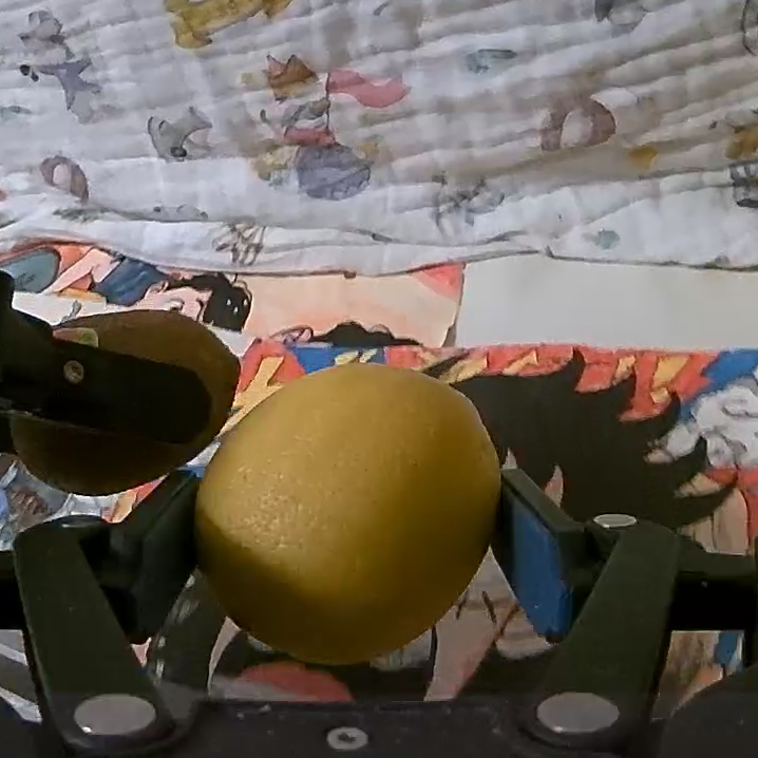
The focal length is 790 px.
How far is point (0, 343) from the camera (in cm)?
13.0
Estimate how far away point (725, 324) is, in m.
0.299
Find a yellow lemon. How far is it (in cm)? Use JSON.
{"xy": [340, 489], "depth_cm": 11.5}
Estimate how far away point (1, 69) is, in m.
0.456
